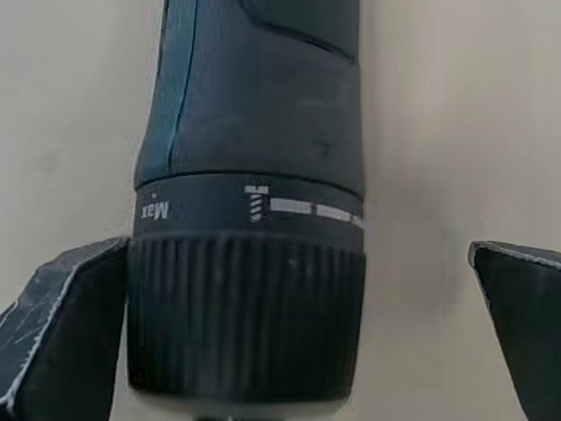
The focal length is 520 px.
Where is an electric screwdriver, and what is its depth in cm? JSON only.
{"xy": [248, 258], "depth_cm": 7.6}
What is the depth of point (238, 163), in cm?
7.9
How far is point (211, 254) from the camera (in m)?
0.076
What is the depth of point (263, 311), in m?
0.075
